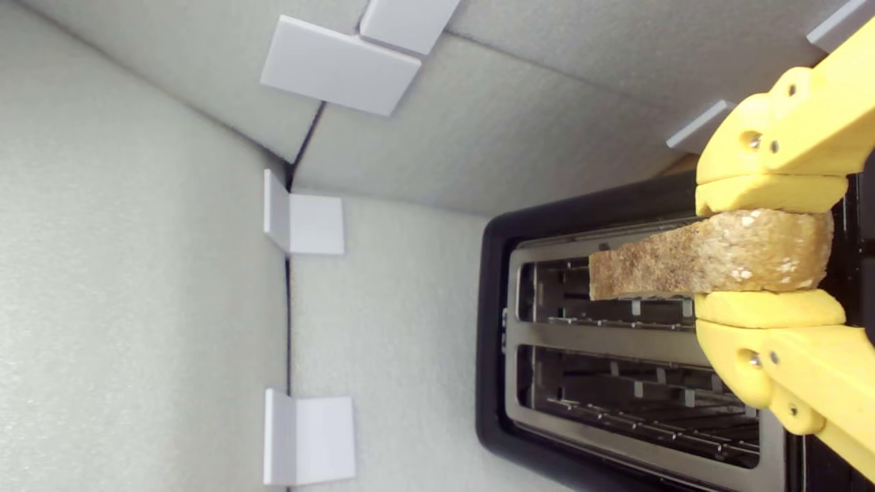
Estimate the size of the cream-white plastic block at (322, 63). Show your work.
Actual size ~ 12.9 cm
Endpoints: (269, 48), (406, 88)
Size in the image = sqrt((406 - 269)**2 + (88 - 48)**2) = 143 px
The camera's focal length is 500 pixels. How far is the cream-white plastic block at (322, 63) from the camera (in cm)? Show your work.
Depth = focal length * actual size / size in the image = 500 * 12.9 / 143 = 45.1 cm
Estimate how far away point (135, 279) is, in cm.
36.1
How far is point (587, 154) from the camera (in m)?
0.625
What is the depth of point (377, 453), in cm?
49.2
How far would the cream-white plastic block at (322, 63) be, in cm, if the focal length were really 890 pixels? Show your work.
Depth = focal length * actual size / size in the image = 890 * 12.9 / 143 = 80.3 cm
